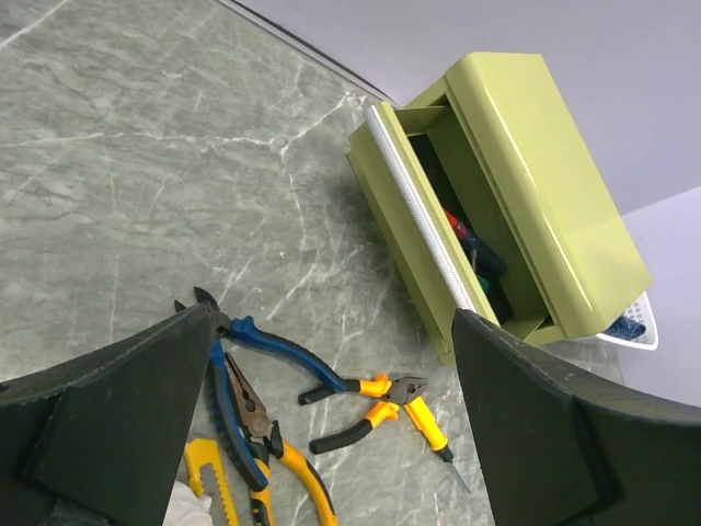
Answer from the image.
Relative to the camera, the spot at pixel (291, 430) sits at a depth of 35.0cm.
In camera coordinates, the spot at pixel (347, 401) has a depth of 39.7cm.
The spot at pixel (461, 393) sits 50.2cm from the camera.
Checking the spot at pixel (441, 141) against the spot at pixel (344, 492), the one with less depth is the spot at pixel (344, 492).
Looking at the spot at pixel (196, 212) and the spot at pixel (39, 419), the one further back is the spot at pixel (196, 212).
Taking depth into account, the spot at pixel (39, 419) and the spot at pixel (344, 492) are 34.3cm apart.
